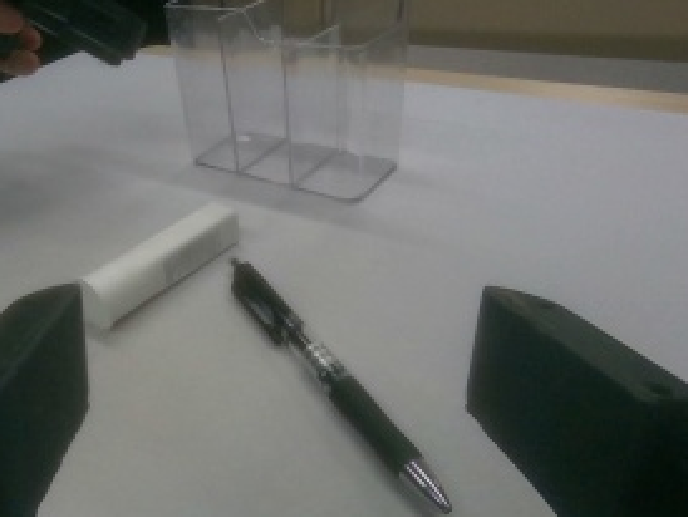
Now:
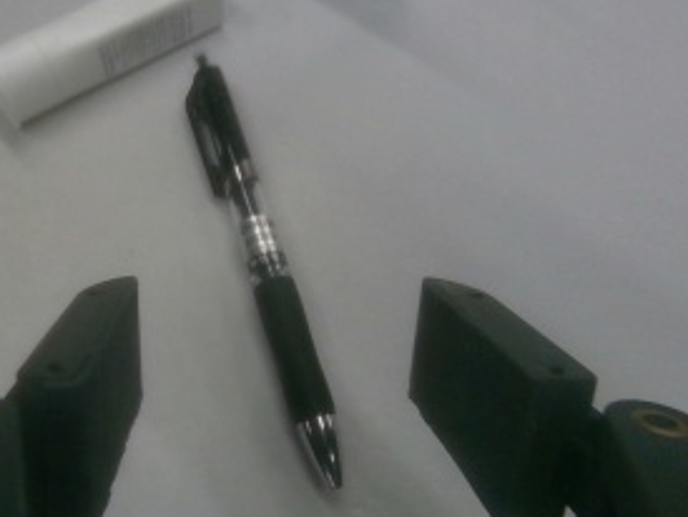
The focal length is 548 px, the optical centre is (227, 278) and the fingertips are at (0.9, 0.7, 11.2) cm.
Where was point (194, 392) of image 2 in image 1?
[305, 479]
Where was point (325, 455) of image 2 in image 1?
[429, 488]
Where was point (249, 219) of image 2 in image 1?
[307, 349]
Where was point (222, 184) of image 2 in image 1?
[279, 334]
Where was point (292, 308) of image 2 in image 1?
[363, 394]
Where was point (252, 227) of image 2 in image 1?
[311, 353]
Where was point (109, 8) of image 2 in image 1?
[165, 238]
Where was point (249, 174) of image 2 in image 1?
[297, 321]
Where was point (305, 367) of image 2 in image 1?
[387, 432]
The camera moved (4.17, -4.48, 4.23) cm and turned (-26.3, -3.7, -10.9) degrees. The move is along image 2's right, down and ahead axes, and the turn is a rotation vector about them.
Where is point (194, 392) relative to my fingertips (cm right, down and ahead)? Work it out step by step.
In image 1: (305, 479)
Lens distortion: small
With the camera's turn undone = (305, 479) rotated by (26.3, 3.7, 10.9) degrees = (322, 235)
Disparity in y = 235 - 392 = -157 px
Pixels from centre = 235 - 278 = -43 px
Depth = (focal length * move down - pixels from centre * move ahead) / disparity = (548 * (-4.48) - (-43) * 4.23) / (-157) = (-2455.04 - (-181.89)) / (-157) = -2273.15 / (-157) = 14.5 cm
Right of the camera = (x - centre x) * depth / focal length = (194 - 227) * 14.5 / 548 = -0.9 cm
Down from the camera = (y - centre y) * depth / focal length = (392 - 278) * 14.5 / 548 = 3.0 cm
From the fingertips = (right, down, depth) - fingertips = (-0.9, 3.0, 14.5) - (0.9, 0.7, 11.2) = (-1.8, 2.3, 3.3) cm
Is that point where the fingertips would close? no
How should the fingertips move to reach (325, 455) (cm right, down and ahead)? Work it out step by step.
In image 1: (429, 488)
Lens distortion: small
With the camera's turn undone = (429, 488) rotated by (26.3, 3.7, 10.9) degrees = (435, 265)
Disparity in y = 265 - 455 = -190 px
Pixels from centre = 265 - 278 = -13 px
Depth = (focal length * move down - pixels from centre * move ahead) / disparity = (548 * (-4.48) - (-13) * 4.23) / (-190) = (-2455.04 - (-54.99)) / (-190) = -2400.05 / (-190) = 12.6 cm
Right of the camera = (x - centre x) * depth / focal length = (325 - 227) * 12.6 / 548 = 2.3 cm
Down from the camera = (y - centre y) * depth / focal length = (455 - 278) * 12.6 / 548 = 4.1 cm
From the fingertips = (right, down, depth) - fingertips = (2.3, 4.1, 12.6) - (0.9, 0.7, 11.2) = (1.4, 3.4, 1.4) cm
Is that point where the fingertips would close? no
